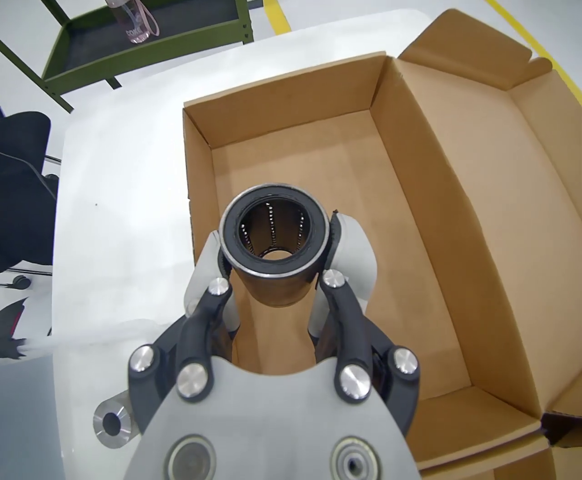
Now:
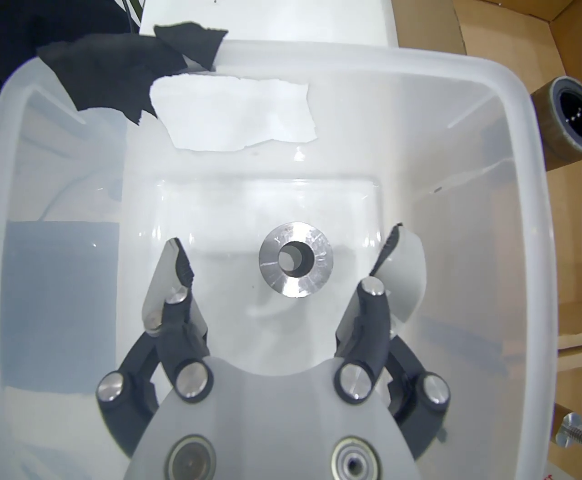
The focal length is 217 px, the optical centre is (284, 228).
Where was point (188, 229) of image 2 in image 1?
[89, 383]
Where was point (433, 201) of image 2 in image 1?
hidden
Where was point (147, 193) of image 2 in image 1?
[65, 361]
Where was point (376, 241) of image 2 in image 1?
hidden
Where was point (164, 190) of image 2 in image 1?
[74, 357]
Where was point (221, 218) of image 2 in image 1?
[106, 373]
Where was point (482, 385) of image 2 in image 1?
out of view
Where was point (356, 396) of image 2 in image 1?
on the gripper
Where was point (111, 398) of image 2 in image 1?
on the gripper
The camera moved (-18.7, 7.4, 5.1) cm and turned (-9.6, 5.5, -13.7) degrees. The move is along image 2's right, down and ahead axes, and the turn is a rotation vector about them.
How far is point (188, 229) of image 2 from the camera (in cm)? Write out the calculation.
In image 1: (89, 383)
Lens distortion: too large to triangulate
Depth by eye ≈ 15.9 cm
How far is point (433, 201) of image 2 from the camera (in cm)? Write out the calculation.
In image 1: hidden, so can't triangulate
Depth by eye ≈ 11.3 cm
